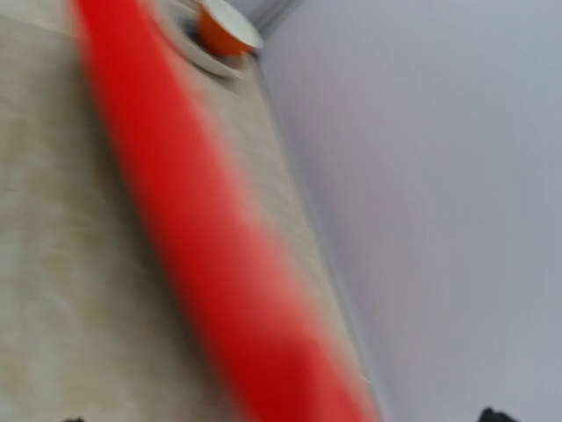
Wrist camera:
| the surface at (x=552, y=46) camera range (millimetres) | 491 |
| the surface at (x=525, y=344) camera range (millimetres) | 428 |
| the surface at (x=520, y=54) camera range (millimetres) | 518 |
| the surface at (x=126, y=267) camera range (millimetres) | 346 |
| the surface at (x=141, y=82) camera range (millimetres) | 302 |
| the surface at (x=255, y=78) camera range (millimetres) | 802 |
